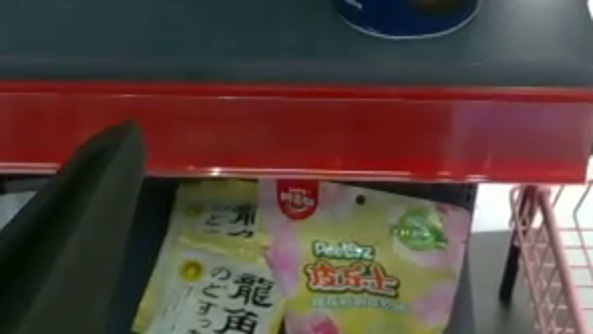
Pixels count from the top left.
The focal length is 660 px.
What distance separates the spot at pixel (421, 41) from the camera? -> I'd estimate 0.267 m.
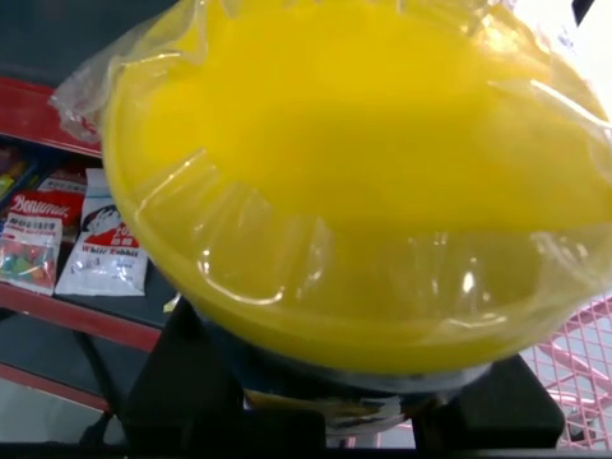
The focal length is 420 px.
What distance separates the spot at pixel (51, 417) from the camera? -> I'd estimate 0.944 m.
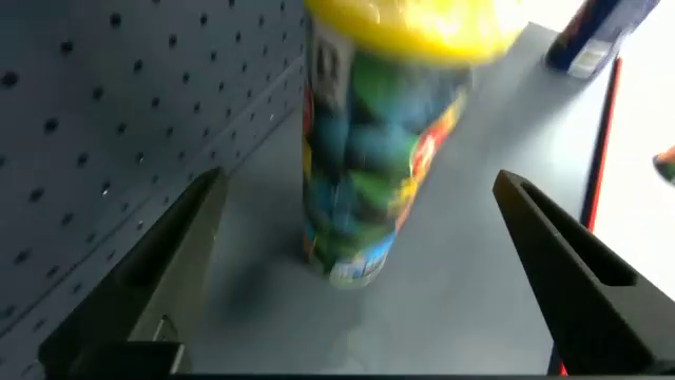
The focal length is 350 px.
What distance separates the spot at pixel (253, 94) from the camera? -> I'd estimate 0.288 m.
